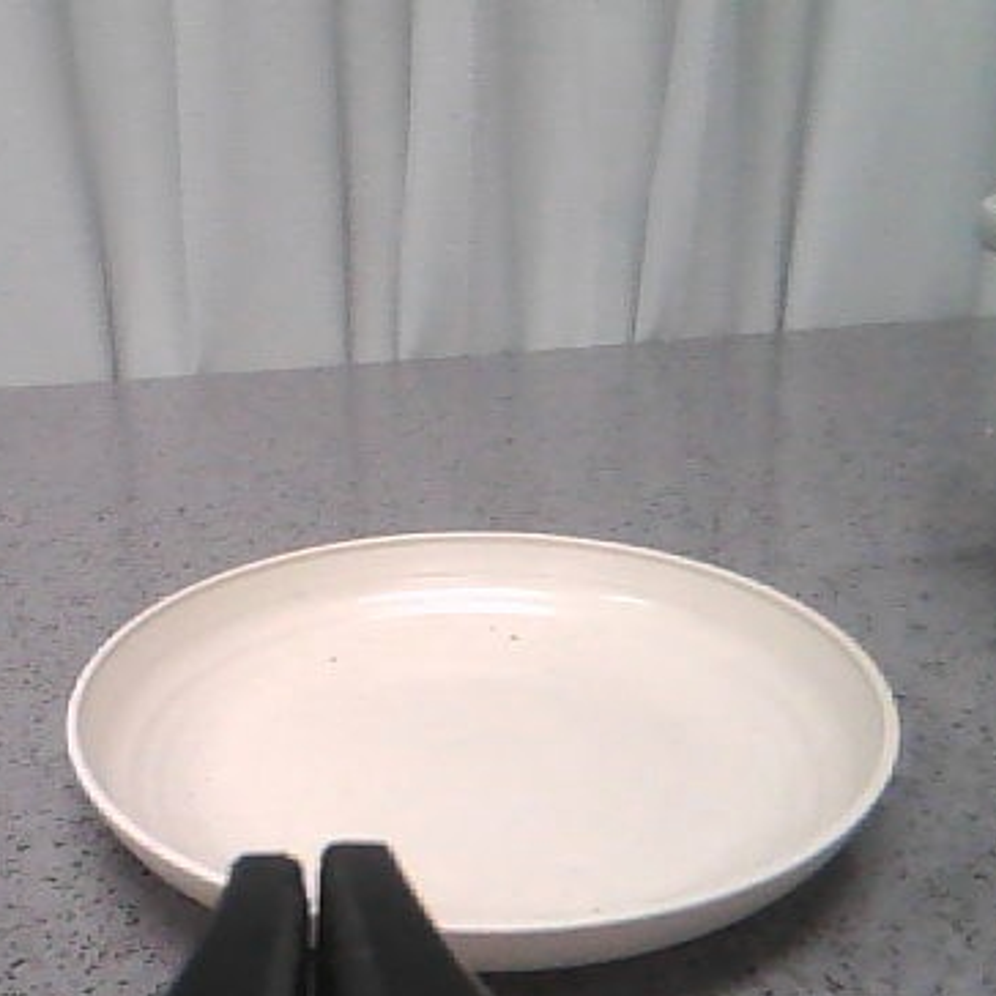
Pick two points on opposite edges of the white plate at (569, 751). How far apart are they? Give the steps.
Real size ~ 18.4 cm
Edges: (69, 751), (896, 751)
Size in pixels = 896 - 69 = 827 px
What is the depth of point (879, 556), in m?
0.46
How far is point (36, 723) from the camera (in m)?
0.39
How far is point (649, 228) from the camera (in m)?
0.73
